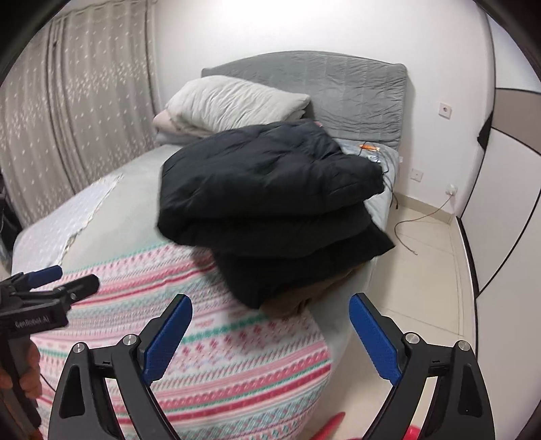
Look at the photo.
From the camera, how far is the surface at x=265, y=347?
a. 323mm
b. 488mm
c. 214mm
a.
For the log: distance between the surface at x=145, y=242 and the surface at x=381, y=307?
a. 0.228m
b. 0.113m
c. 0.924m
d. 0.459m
c.
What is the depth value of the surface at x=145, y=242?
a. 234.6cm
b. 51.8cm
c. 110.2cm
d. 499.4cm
b.
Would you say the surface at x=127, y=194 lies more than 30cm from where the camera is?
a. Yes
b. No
a.
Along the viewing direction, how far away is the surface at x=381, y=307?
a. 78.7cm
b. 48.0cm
a.
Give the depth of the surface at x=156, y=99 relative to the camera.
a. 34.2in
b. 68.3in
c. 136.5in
b.
